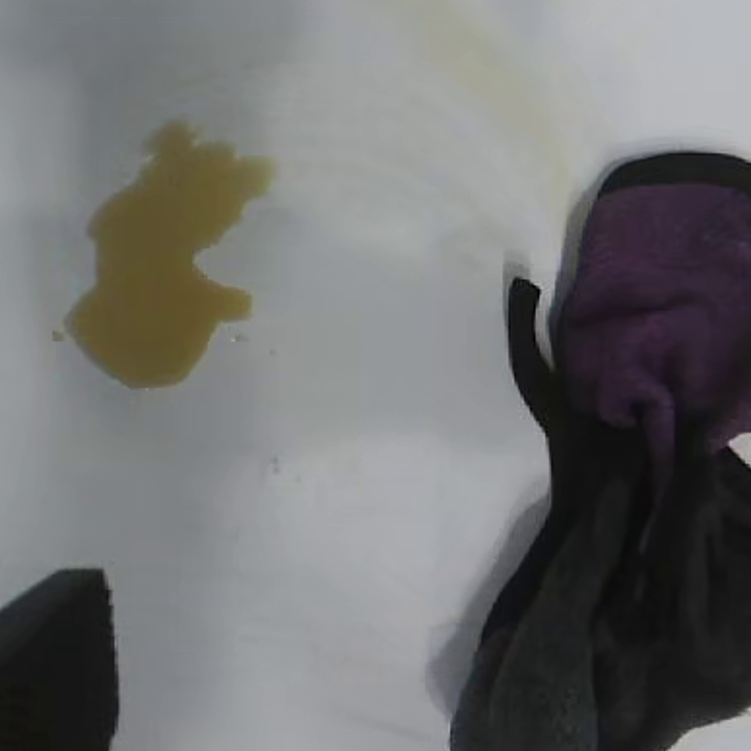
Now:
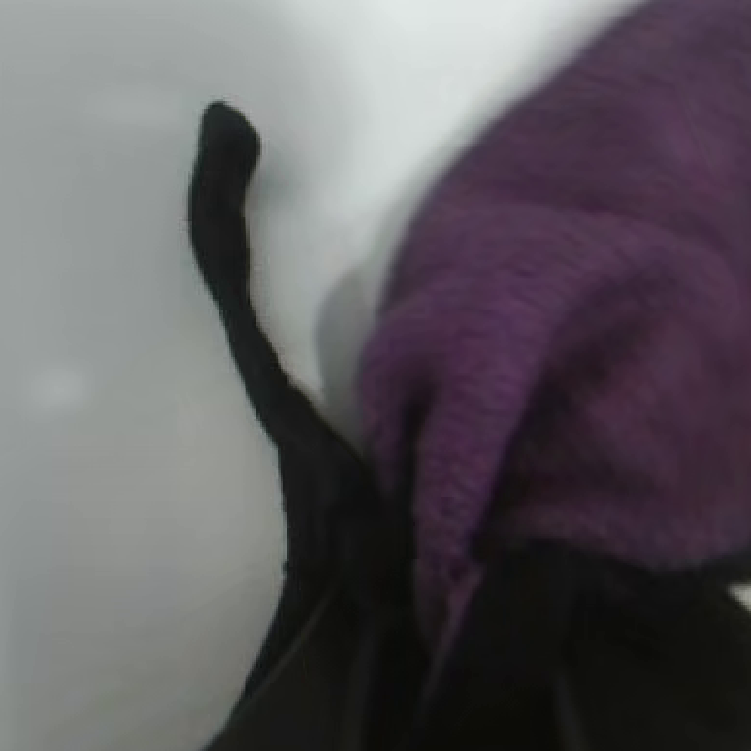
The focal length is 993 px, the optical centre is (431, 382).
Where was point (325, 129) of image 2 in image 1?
out of view
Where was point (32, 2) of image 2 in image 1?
out of view
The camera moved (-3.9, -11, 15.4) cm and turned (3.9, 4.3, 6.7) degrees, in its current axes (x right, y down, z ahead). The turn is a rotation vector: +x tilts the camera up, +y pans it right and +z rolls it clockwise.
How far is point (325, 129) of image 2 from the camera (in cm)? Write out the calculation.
Match in image 1: out of view, so can't triangulate
Depth: about 14.2 cm
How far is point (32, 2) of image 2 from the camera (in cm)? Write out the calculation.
Match in image 1: out of view, so can't triangulate
Depth: about 14.8 cm
